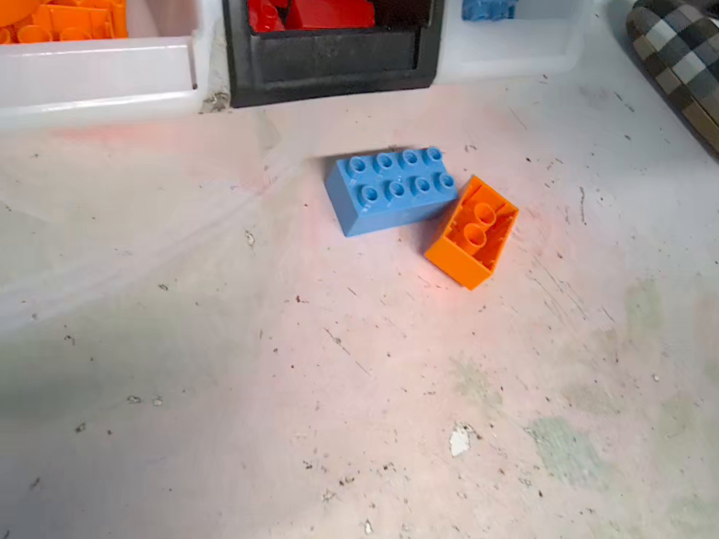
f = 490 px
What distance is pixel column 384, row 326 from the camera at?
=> Around 243 mm
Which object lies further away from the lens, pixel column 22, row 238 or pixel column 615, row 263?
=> Pixel column 615, row 263
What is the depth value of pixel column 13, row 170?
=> Around 205 mm
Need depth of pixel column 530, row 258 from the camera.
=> Around 301 mm
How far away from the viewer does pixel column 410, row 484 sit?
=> Around 213 mm
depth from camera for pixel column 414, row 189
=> Around 258 mm
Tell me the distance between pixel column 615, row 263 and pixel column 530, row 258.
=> Around 68 mm
